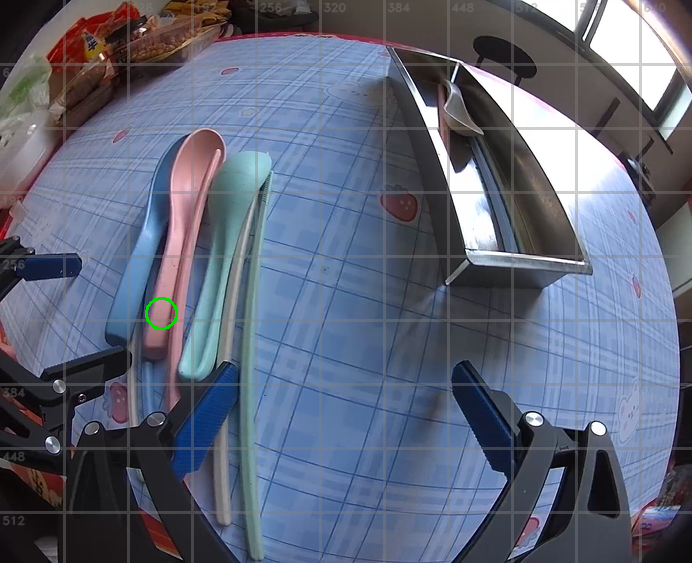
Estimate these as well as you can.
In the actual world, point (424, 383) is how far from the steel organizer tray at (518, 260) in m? Around 0.074 m.
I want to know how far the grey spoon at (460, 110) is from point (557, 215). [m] Around 0.140 m.
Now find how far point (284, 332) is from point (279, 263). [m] Around 0.037 m.
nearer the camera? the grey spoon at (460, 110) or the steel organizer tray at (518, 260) The steel organizer tray.
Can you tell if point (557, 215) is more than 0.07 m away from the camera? Yes.
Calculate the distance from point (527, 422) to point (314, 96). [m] Around 0.286 m.
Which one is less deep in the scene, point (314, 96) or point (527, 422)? Point (527, 422).
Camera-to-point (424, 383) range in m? Around 0.120 m.
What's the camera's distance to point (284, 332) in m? Around 0.126 m.
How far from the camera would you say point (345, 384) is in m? Around 0.118 m.
